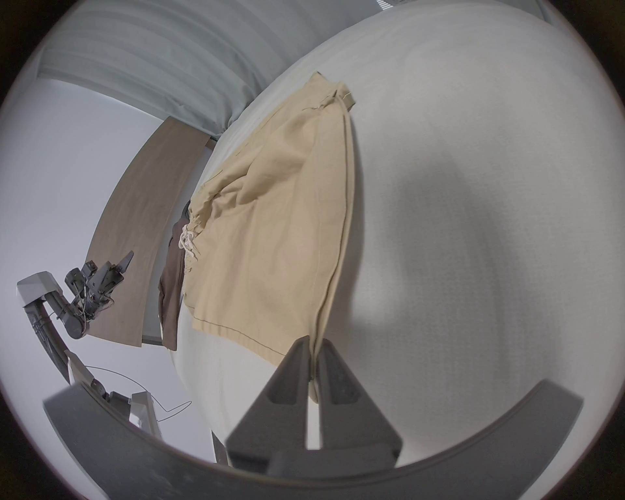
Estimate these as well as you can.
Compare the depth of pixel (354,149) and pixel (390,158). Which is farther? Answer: pixel (354,149)
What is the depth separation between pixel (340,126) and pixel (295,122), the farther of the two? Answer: 2.7 cm
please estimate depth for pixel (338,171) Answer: 10.8 cm
